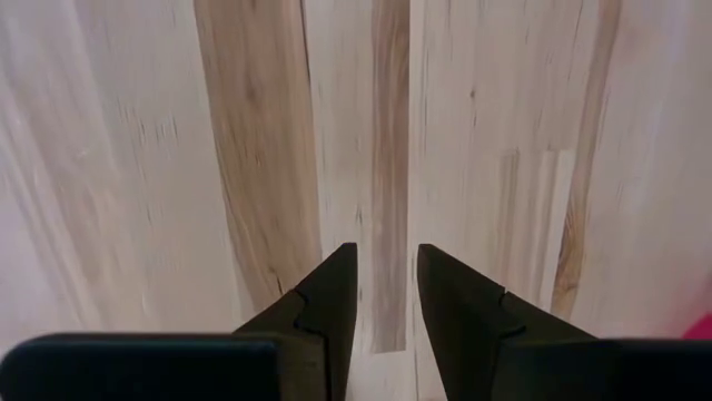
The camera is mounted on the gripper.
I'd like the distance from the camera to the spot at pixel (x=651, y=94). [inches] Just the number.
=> 7.1
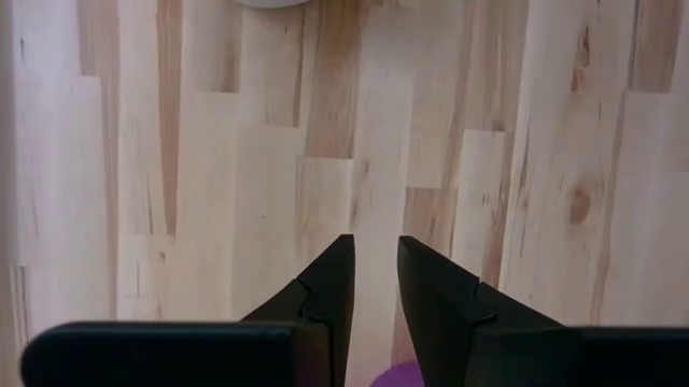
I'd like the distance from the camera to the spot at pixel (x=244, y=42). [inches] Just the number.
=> 10.5
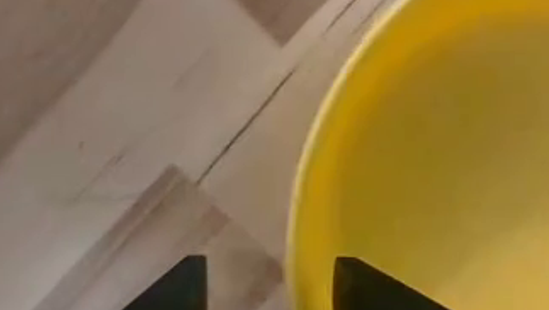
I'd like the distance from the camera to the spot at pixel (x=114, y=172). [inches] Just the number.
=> 5.8
